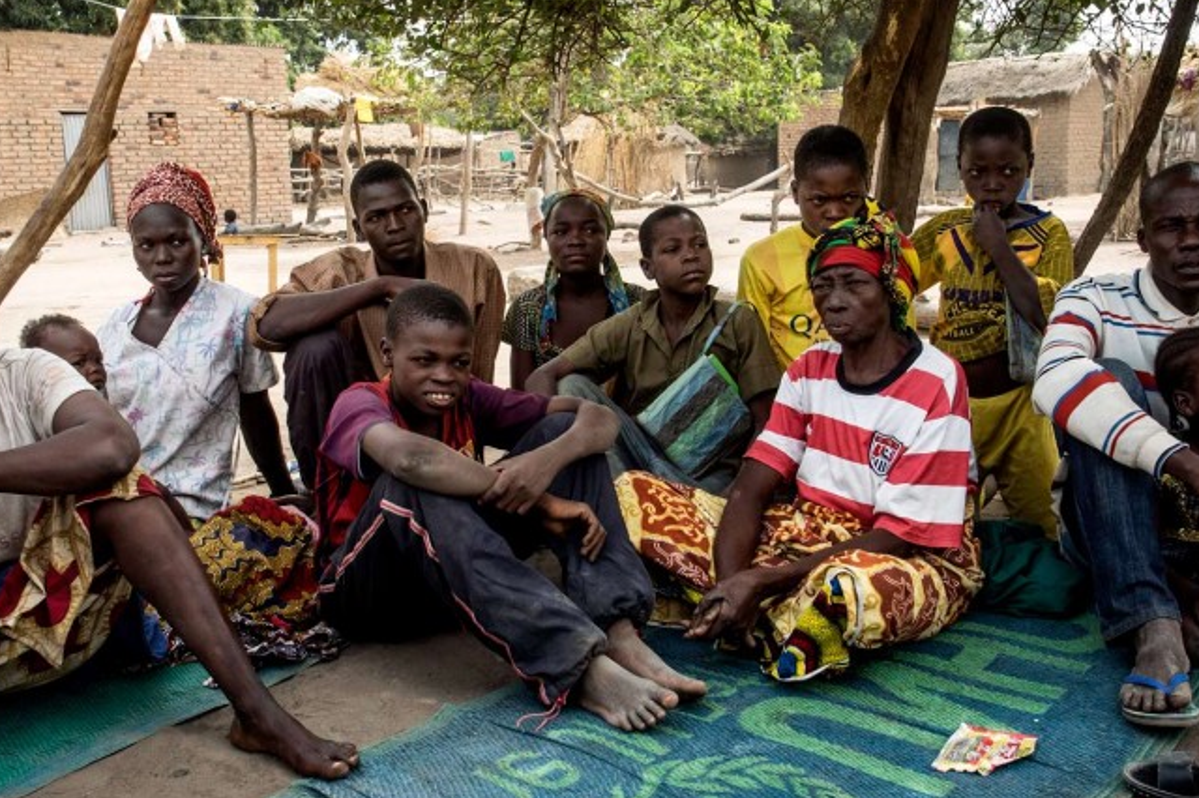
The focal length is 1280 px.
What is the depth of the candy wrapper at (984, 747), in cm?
273.8
